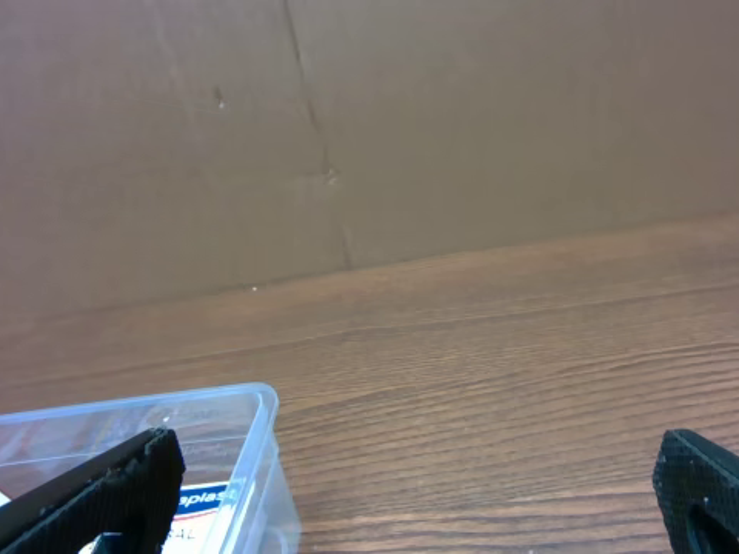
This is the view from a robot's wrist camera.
Operator: Which of point (544,491) and point (399,113) is the camera farther from?
Robot: Point (399,113).
Operator: Between point (110,410) and point (167,359), which is further from where the shot was taken?
Robot: Point (167,359), by depth.
Operator: Find the distance between point (399,113) and point (213,137). Report lengths in millimeters.
Robot: About 217 mm.
Operator: Point (85,523) closer than point (528,33)? True or false?
Robot: true
Operator: If I'm looking through this camera, how far away is point (213,137)? Report lengths in millimeters.
Robot: Its depth is about 591 mm.
